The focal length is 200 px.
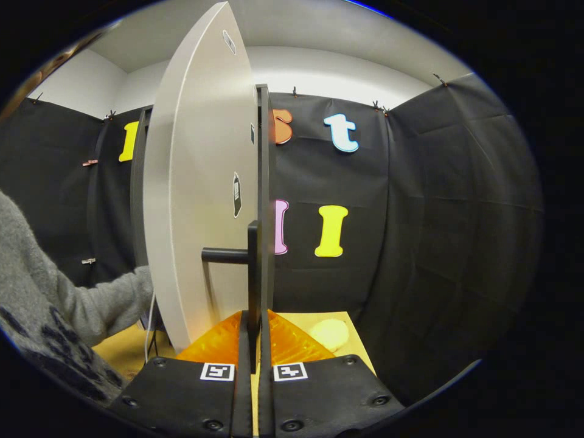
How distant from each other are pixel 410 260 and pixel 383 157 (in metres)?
0.67

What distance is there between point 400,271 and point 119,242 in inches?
63.94

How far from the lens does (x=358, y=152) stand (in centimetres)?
99.0

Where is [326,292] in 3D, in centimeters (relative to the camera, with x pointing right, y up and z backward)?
(21.5, -47.2, -103.8)

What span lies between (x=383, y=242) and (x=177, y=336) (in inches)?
46.34

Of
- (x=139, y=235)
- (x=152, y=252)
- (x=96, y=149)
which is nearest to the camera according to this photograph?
(x=152, y=252)

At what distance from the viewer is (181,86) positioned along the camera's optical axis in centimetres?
6.5

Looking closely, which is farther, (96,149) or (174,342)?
(96,149)

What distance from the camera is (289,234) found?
3.173ft

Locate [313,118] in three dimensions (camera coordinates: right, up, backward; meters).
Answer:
(0.141, 0.608, -0.929)

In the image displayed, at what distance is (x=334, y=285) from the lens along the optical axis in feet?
3.41

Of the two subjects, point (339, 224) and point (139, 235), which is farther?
point (339, 224)

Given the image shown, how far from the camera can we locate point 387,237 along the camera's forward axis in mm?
1073

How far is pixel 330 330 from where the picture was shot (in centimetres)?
61.8

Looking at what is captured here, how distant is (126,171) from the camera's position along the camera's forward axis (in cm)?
77.0

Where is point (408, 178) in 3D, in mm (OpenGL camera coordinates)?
(670, 255, -946)

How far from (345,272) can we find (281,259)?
0.38 meters

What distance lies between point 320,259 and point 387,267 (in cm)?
43.7

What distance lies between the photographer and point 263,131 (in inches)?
16.01

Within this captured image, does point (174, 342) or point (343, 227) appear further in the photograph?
point (343, 227)

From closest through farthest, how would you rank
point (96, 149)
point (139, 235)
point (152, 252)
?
point (152, 252)
point (139, 235)
point (96, 149)

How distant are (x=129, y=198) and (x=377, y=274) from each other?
154.3 centimetres

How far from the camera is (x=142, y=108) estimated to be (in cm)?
75.9
